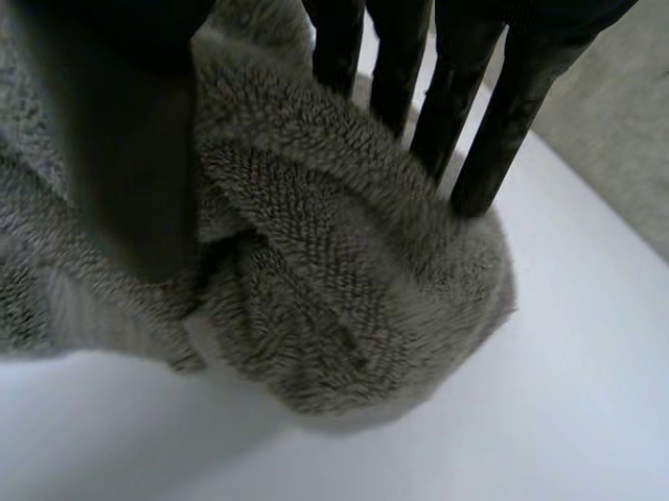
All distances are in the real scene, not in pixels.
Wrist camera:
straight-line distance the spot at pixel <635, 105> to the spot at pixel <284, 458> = 59.7 cm.
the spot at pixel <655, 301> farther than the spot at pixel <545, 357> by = 15.1 cm.
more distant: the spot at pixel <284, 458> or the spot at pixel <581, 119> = The spot at pixel <581, 119>.
